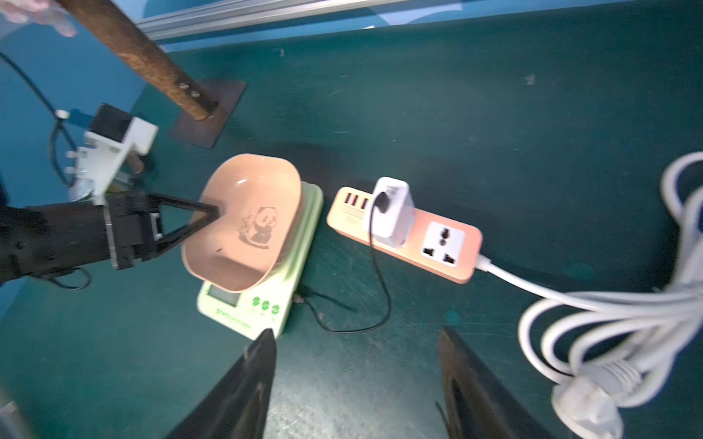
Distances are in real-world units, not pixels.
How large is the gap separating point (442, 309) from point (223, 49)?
0.672m

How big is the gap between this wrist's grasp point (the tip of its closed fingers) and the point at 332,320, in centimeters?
19.8

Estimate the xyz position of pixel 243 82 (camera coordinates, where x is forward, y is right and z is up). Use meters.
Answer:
(0.500, -0.218, 0.235)

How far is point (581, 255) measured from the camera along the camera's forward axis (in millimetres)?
226

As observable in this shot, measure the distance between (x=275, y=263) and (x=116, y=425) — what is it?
0.311m

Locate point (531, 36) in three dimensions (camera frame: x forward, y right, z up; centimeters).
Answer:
(32.3, 23.7, 20.8)

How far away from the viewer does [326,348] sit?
271mm

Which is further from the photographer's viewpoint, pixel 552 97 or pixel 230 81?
pixel 230 81

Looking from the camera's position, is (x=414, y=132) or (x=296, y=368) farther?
(x=414, y=132)

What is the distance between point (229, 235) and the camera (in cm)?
33.3

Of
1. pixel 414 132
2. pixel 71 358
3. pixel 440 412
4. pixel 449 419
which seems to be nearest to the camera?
pixel 449 419

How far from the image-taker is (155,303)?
14.75 inches

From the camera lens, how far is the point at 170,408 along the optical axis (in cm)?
30.7

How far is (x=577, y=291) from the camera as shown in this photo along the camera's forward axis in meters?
0.216

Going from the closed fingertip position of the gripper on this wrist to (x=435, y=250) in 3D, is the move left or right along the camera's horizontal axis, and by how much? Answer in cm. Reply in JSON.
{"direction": "right", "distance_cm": 8.2}

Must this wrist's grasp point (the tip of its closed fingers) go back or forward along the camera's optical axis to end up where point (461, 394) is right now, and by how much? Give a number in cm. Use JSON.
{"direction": "back", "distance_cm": 2.3}

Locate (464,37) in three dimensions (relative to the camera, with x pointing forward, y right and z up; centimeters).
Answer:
(36.0, 16.5, 23.0)

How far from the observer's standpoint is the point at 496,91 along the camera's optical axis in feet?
1.024

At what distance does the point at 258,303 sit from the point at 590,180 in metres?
0.379

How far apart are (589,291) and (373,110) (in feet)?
0.998

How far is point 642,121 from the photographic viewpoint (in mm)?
249

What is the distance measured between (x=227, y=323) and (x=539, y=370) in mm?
324

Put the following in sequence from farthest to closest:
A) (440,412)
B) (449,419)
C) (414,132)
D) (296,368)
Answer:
(414,132), (296,368), (440,412), (449,419)

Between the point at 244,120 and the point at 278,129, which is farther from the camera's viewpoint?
the point at 244,120

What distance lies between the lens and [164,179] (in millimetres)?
475

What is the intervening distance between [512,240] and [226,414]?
26.8 cm

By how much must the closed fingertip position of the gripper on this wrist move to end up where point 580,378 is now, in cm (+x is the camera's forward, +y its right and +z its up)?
(7.4, 15.6, -6.0)
